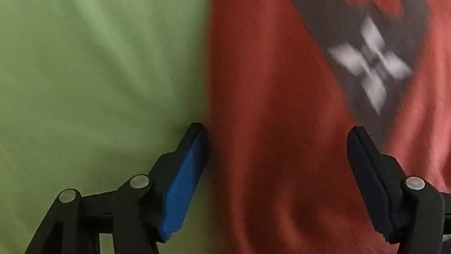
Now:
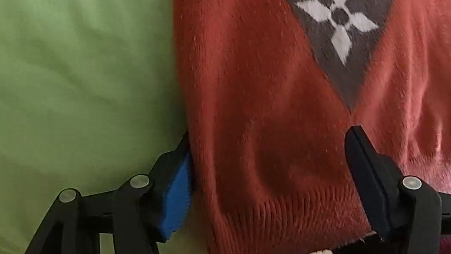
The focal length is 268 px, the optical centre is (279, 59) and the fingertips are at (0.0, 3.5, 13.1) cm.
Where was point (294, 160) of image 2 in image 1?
[323, 203]
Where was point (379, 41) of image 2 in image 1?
[409, 81]
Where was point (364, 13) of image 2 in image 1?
[395, 53]
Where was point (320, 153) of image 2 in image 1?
[349, 197]
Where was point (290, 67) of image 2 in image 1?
[323, 117]
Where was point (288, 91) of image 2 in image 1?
[320, 140]
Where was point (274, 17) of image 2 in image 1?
[309, 70]
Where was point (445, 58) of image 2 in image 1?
out of view
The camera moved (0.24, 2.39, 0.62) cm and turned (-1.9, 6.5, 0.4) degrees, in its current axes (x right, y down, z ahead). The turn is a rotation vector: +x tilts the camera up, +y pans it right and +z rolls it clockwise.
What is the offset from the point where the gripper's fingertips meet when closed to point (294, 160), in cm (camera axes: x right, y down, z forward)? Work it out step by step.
Same point in image 1: (323, 203)
Lens distortion: too large to triangulate
Estimated depth ~ 13.2 cm
Right of the camera ~ 0.8 cm
Down from the camera ~ 5.2 cm
From the fingertips = (right, down, depth) - fingertips = (0.8, 5.2, 13.2) - (0.0, 3.5, 13.1) = (0.8, 1.7, 0.1) cm
Would the fingertips close on that exact spot? maybe
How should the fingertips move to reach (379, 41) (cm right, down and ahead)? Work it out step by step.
Same point in image 1: (409, 81)
Lens distortion: too large to triangulate
Estimated depth ~ 19.7 cm
Right of the camera ~ 7.7 cm
Down from the camera ~ -1.4 cm
From the fingertips = (right, down, depth) - fingertips = (7.7, -1.4, 19.7) - (0.0, 3.5, 13.1) = (7.7, -4.9, 6.6) cm
Would the fingertips close on that exact spot? no
